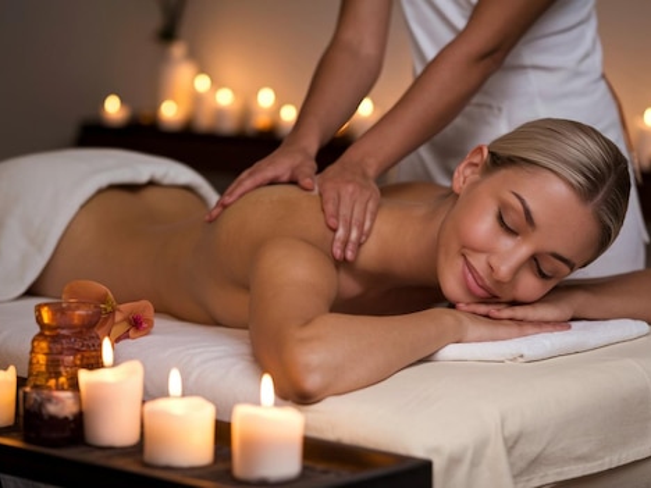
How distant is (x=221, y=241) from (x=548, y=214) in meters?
0.56

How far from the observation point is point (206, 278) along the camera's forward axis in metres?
2.27

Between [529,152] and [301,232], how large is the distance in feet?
1.28

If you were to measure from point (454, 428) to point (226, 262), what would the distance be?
699 millimetres

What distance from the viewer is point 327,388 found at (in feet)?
5.63

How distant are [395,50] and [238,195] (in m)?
2.47

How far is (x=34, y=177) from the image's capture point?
2745 millimetres

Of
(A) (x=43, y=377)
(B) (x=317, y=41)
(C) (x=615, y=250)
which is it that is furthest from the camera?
(B) (x=317, y=41)

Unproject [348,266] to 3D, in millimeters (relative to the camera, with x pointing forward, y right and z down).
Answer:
(2184, 37, 36)

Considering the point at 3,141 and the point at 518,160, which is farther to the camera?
the point at 3,141

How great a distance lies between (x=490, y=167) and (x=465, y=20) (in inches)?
29.5

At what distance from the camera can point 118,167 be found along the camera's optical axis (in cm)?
278

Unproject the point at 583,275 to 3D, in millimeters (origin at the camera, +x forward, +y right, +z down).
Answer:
(2579, 498, 62)

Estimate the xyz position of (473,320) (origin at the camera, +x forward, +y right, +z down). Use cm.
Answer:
(201, 22, 11)

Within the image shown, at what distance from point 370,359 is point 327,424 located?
0.44ft

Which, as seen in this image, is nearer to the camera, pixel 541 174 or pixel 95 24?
pixel 541 174

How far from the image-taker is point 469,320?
6.56ft

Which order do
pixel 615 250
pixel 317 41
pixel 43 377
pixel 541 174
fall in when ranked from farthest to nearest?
pixel 317 41 → pixel 615 250 → pixel 541 174 → pixel 43 377

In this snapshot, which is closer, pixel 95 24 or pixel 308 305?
pixel 308 305

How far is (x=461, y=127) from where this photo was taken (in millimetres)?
2733

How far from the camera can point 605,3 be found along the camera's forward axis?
4228 millimetres

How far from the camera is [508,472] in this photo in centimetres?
167

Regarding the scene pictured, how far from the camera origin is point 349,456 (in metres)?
1.52
